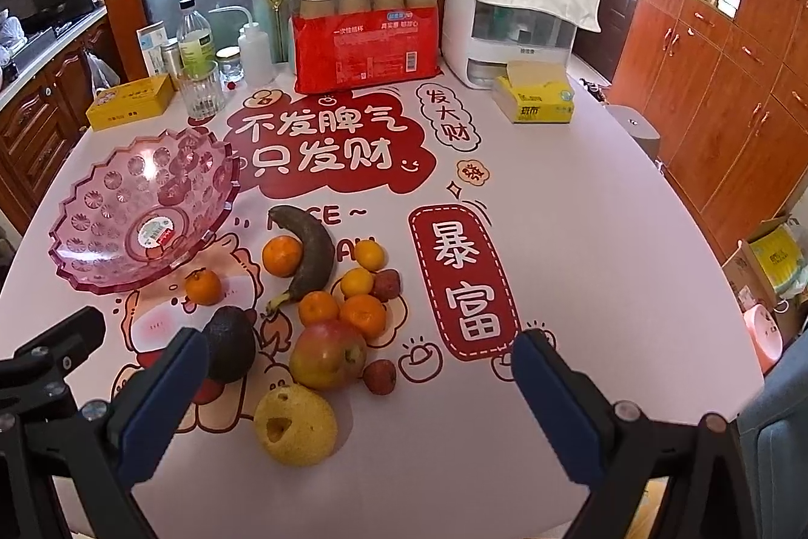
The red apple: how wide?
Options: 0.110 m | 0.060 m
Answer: 0.060 m
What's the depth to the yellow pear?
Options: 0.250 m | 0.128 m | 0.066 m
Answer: 0.250 m
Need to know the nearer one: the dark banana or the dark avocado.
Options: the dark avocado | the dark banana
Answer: the dark avocado
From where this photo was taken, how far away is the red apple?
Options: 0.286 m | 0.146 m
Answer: 0.286 m
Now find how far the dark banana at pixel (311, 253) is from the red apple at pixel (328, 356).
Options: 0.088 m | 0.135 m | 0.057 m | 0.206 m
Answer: 0.135 m
